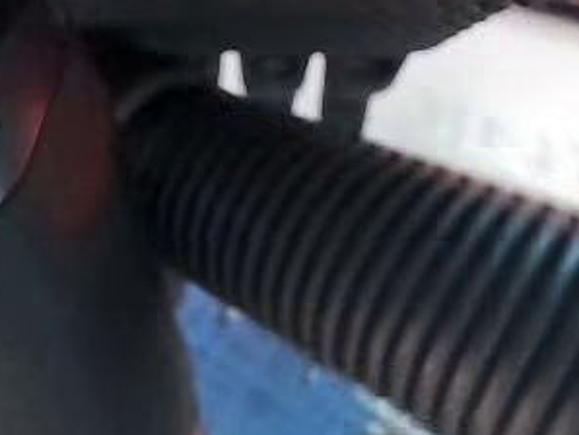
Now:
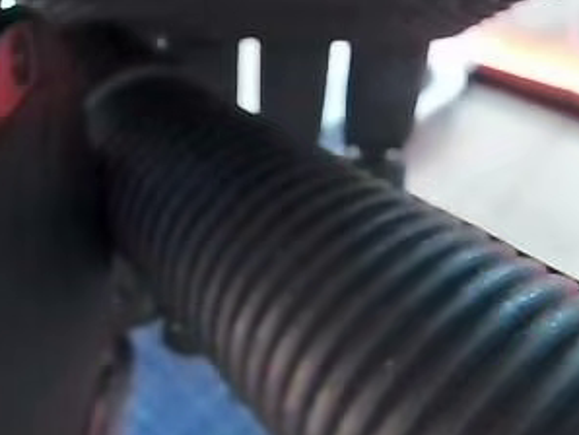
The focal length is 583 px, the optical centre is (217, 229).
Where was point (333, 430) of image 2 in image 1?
on the gripper
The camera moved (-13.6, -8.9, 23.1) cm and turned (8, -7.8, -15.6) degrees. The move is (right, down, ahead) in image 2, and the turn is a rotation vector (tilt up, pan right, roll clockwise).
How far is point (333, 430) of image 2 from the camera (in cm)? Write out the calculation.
In image 1: it moves with the camera, so can't triangulate
Depth ≈ 5.4 cm
